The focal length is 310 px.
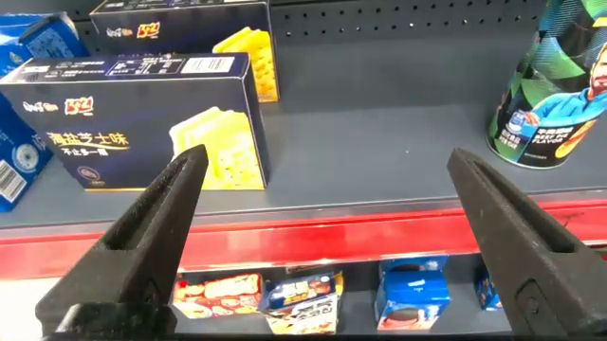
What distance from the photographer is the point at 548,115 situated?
0.743ft

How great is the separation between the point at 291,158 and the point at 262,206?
5.6 cm

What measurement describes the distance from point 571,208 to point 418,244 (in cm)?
11.9

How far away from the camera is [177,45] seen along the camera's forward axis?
29.1 cm

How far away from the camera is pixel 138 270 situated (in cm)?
7.1

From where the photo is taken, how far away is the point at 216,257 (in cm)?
25.8

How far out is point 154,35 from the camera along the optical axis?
0.286 meters

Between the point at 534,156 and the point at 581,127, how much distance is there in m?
0.036

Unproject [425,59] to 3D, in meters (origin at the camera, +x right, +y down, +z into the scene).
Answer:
(0.151, -0.143, 0.383)

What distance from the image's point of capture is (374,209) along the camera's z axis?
24.3cm

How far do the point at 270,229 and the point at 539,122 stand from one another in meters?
0.222

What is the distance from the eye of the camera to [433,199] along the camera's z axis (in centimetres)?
24.6

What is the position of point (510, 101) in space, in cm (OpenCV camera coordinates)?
(16.8, -5.9, 24.9)

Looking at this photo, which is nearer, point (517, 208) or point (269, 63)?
point (517, 208)

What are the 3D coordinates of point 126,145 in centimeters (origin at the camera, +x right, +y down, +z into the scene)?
(-13.3, -2.2, 23.1)

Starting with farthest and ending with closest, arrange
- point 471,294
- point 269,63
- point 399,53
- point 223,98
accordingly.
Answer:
1. point 471,294
2. point 399,53
3. point 269,63
4. point 223,98

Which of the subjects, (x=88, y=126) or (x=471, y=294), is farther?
(x=471, y=294)

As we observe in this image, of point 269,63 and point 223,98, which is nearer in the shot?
point 223,98

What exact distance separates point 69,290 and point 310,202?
0.190m

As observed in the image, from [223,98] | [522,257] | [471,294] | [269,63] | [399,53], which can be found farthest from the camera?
[471,294]

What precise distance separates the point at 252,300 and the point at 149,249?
18.39 inches

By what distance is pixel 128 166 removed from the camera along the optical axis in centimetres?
24.6

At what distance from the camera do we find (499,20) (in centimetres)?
41.9
